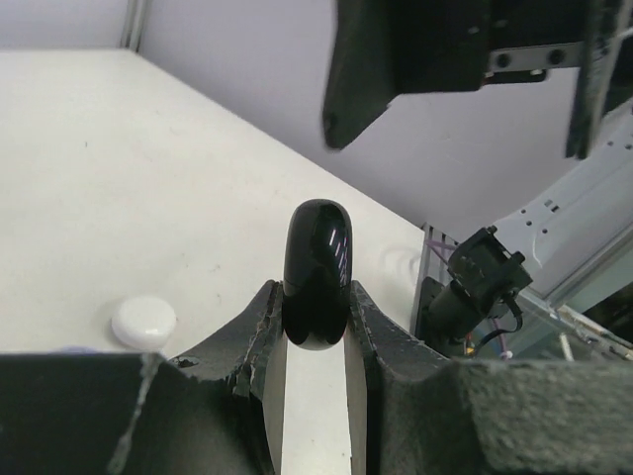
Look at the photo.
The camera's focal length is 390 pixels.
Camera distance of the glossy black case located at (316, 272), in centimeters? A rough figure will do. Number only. 11
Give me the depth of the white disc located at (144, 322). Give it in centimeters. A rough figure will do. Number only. 31
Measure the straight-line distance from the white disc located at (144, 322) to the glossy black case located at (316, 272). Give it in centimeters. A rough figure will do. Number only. 25
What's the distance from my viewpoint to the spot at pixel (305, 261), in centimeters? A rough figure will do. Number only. 11
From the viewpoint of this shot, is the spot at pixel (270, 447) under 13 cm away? Yes
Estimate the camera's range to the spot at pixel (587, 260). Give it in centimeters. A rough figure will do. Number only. 72
